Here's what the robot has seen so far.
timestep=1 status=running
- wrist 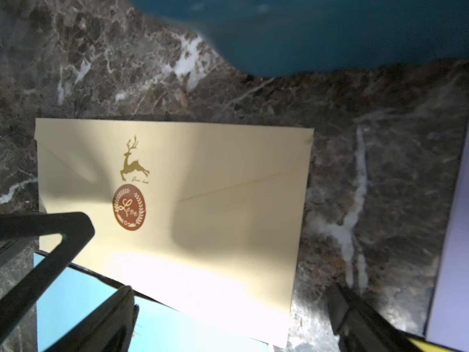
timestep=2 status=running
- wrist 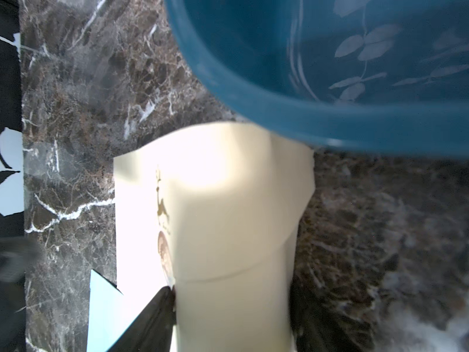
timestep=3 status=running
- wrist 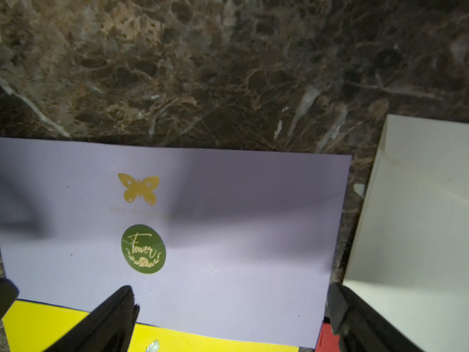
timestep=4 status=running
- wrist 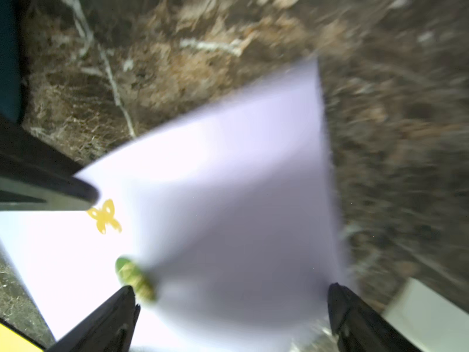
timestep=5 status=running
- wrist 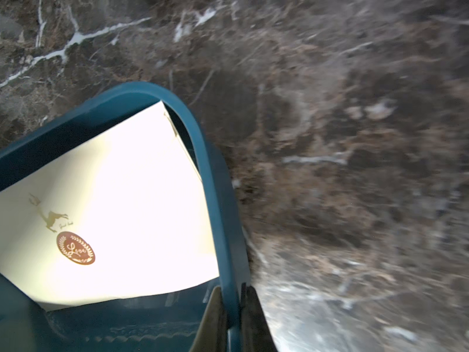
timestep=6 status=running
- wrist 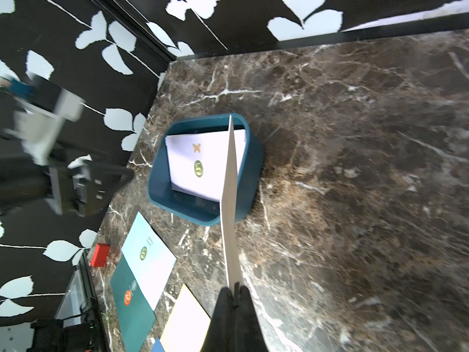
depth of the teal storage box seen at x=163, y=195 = 0.419m
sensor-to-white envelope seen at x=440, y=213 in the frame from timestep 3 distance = 0.098m
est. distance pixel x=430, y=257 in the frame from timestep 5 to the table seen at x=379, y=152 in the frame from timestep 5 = 0.066m
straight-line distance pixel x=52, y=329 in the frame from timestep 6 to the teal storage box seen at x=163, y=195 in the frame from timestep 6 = 0.401m
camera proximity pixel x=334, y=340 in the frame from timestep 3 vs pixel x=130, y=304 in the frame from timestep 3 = Pixel x=130, y=304 in the frame from timestep 3
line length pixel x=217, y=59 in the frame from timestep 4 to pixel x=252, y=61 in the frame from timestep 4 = 0.022m
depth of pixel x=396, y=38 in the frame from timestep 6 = 0.256m
